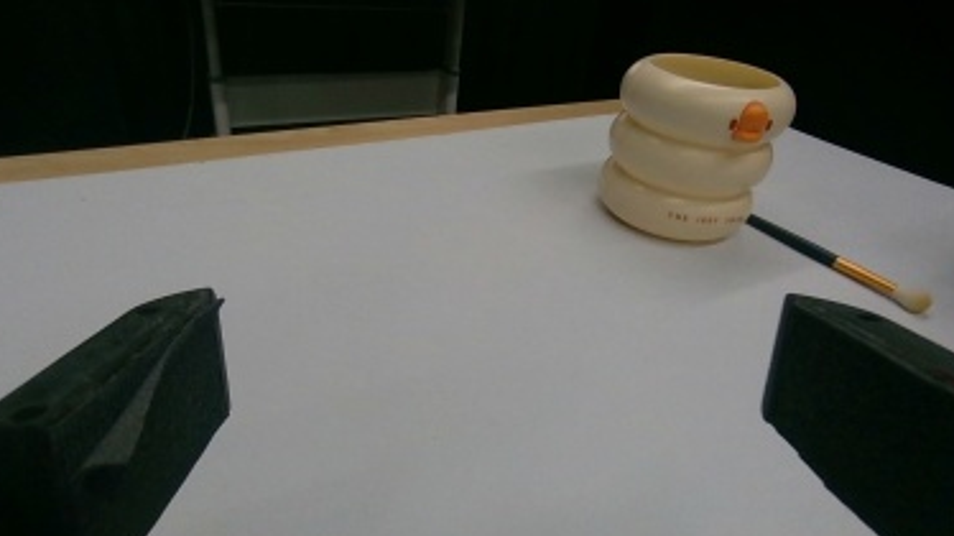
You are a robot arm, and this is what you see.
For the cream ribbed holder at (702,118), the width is 9.8 cm.
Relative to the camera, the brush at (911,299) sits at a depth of 31.7 cm.
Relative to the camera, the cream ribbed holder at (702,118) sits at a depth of 31.3 cm.
